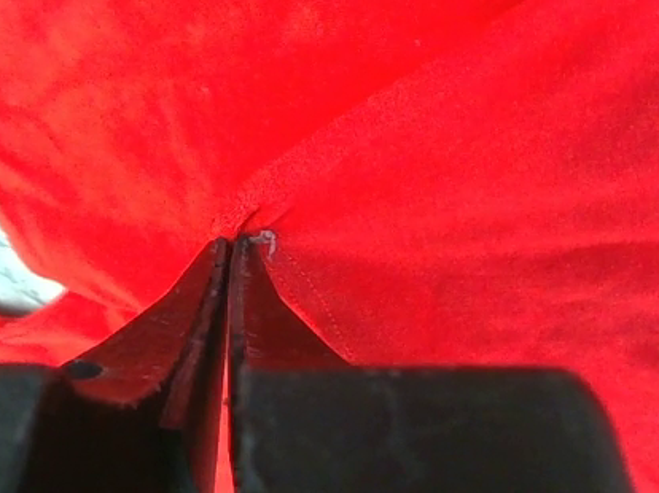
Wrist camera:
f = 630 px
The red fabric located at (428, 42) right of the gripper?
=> yes
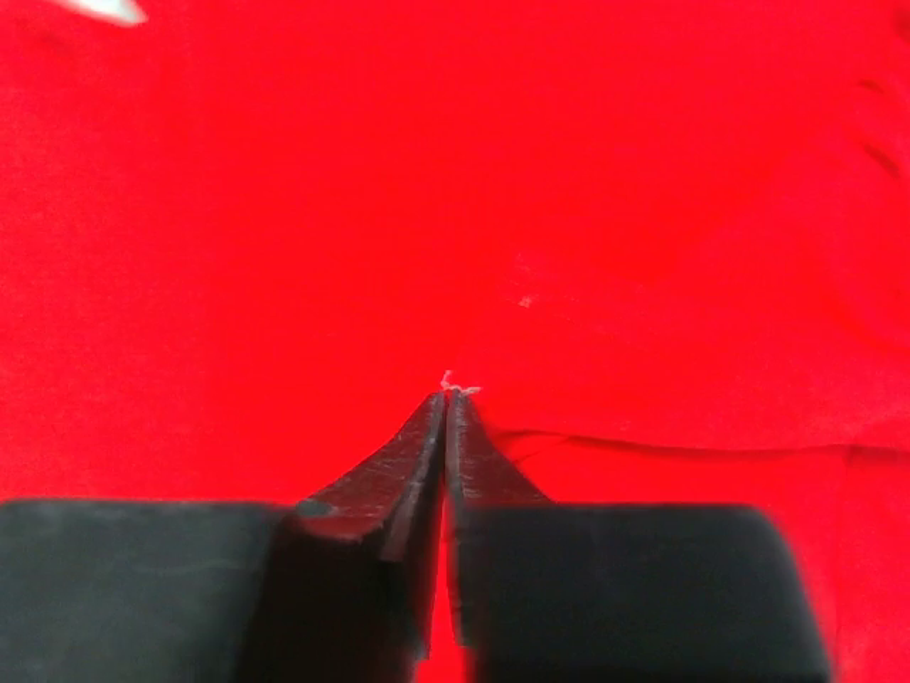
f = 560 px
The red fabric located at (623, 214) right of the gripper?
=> yes
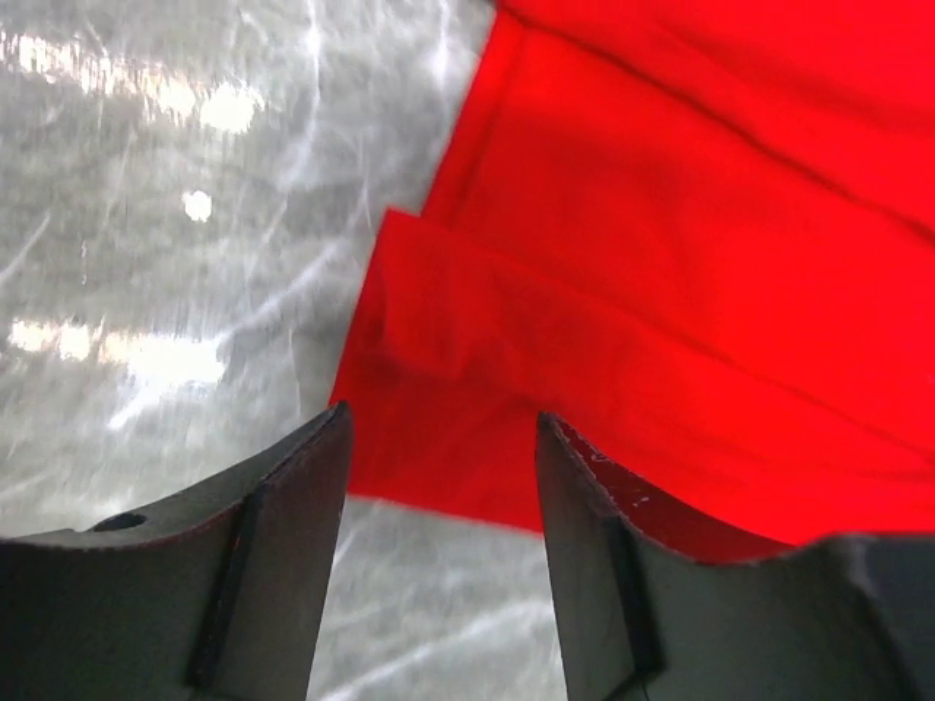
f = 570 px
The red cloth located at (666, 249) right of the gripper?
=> yes
